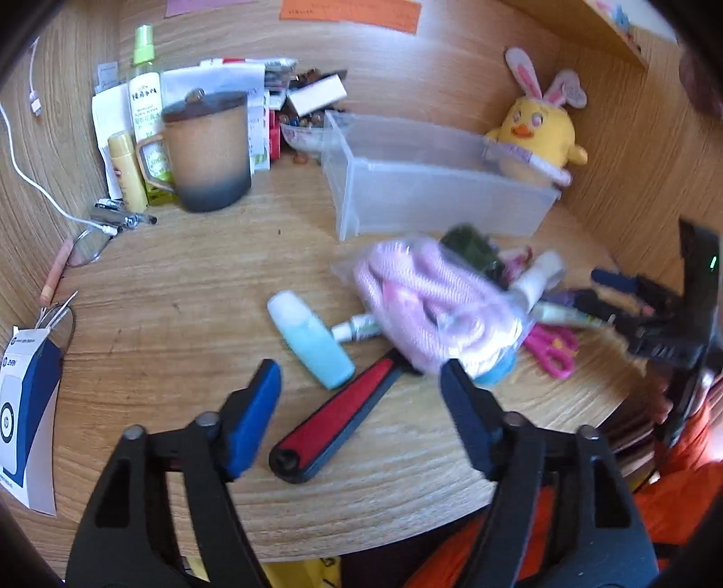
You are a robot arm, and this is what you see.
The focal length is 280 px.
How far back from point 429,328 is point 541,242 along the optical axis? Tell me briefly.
About 6.6 inches further away.
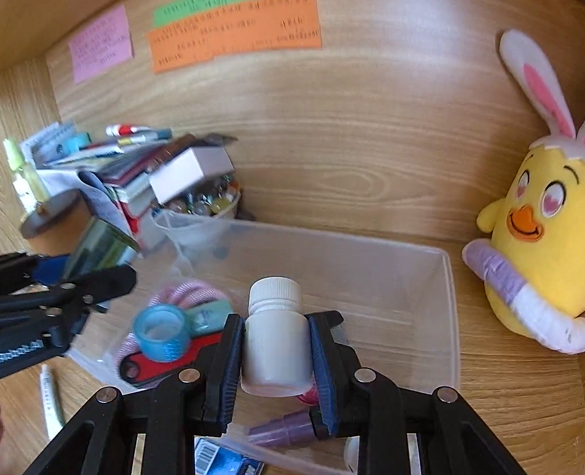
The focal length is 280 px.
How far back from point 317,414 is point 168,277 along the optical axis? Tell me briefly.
About 4.7 inches further away.
